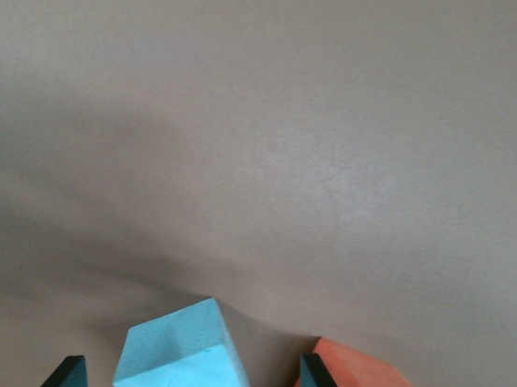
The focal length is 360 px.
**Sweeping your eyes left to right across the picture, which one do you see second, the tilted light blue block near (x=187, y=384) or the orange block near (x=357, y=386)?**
the orange block

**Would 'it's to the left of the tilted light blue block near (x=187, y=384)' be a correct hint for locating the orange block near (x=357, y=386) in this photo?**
no

